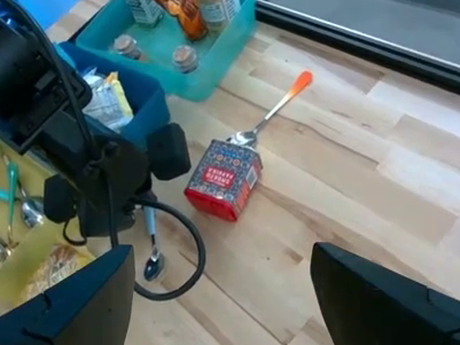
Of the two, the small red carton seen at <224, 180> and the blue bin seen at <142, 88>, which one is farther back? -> the blue bin
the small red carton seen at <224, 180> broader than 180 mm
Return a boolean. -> false
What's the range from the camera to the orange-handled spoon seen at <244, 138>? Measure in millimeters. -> 496 mm
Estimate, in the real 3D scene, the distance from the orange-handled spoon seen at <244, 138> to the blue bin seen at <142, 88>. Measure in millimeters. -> 171 mm
